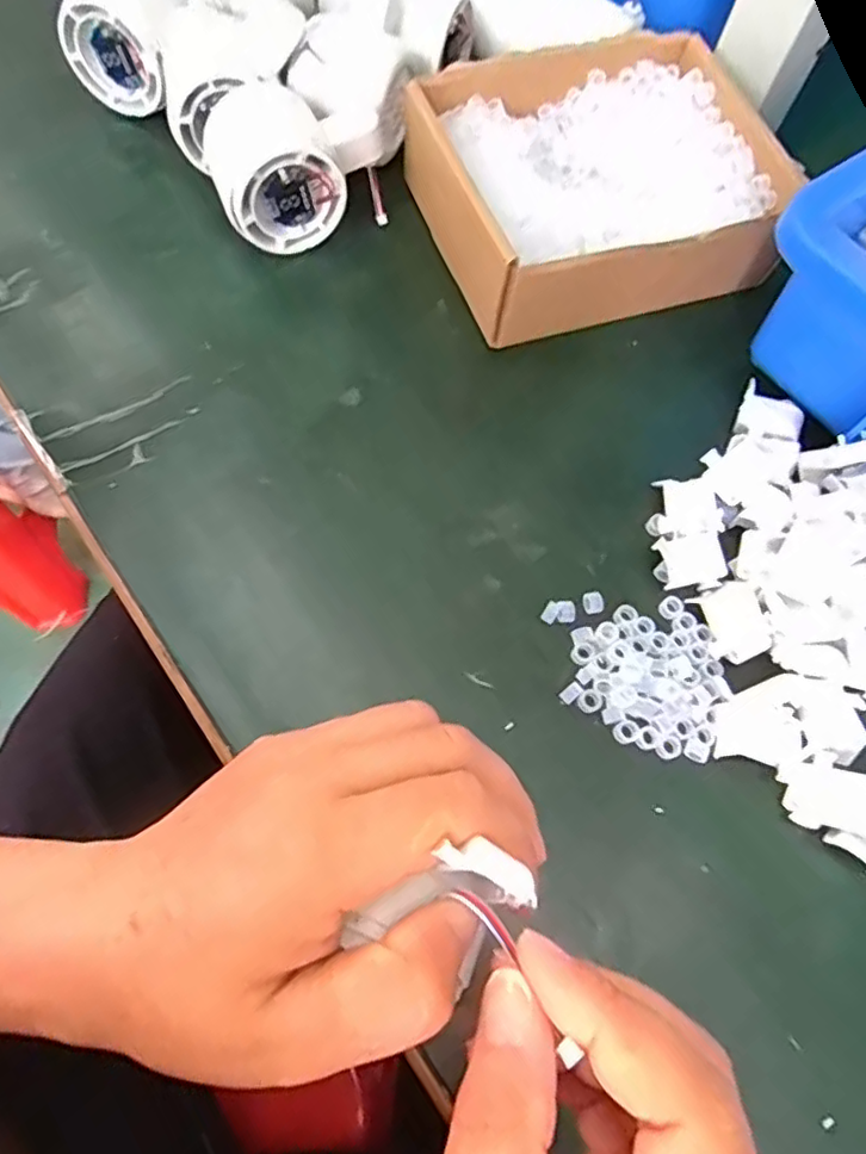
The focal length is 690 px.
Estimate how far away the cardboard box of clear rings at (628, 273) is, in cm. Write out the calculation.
Edge pixels: (423, 220), (776, 137)
Actual size ≈ 18.7 cm
Size in pixels = √((776 - 423)² + (220 - 137)²) = 363 px
Depth = focal length × actual size / size in pixels = 690 × 18.7 / 363 = 35.5 cm
